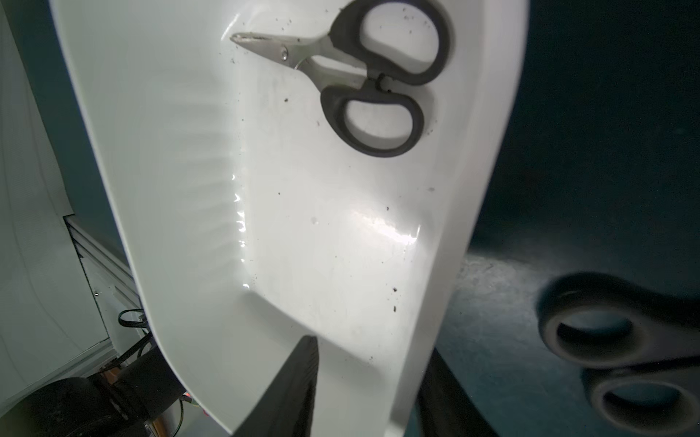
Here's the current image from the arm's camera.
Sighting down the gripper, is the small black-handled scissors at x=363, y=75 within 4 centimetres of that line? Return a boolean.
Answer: false
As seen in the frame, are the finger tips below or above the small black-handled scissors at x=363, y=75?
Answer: below
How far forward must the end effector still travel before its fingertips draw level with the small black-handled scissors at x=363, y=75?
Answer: ~6 centimetres
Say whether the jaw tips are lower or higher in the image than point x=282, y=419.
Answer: higher
